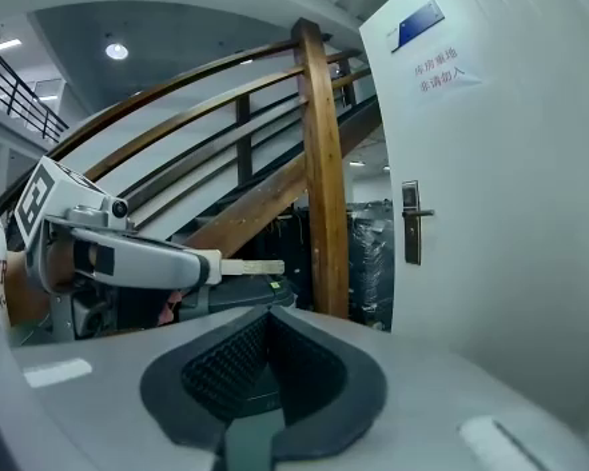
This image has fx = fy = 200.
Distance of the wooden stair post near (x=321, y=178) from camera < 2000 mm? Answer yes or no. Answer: yes
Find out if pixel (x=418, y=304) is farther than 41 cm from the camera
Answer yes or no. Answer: yes
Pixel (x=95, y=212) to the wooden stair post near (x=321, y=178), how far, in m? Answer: 1.04 m
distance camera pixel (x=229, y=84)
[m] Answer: 2.10 m
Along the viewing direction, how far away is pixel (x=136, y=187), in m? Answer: 1.69 m
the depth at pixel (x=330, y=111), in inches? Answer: 42 in
